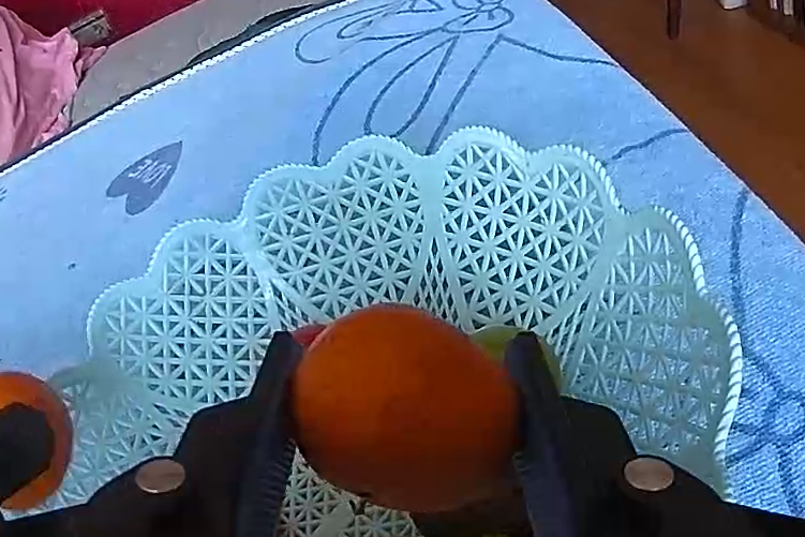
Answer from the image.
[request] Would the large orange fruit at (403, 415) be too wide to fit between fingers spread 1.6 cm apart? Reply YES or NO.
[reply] YES
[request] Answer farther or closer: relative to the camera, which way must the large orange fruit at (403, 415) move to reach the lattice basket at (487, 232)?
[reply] farther
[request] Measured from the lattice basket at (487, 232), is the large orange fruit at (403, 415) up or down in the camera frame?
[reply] down
